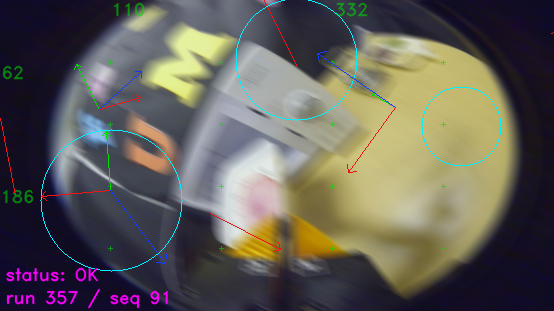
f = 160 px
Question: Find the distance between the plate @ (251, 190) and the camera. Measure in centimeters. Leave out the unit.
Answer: 21.8

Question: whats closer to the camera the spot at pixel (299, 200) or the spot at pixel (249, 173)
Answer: spot at pixel (249, 173)

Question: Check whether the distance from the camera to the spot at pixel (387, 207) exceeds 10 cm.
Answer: Yes.

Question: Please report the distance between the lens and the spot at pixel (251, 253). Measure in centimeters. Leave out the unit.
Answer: 7.9

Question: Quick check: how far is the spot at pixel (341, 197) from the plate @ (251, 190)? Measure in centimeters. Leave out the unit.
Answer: 15.5

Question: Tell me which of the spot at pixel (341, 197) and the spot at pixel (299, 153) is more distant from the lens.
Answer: spot at pixel (299, 153)

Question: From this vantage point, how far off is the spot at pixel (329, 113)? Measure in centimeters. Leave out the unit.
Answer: 21.6

